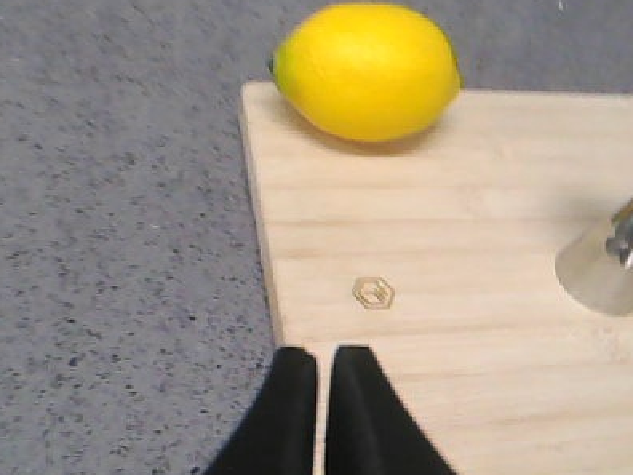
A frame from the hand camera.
lateral correction for the lemon (cm; positive means right): +2.1
the lemon approach depth from fingertips (cm): 24.3
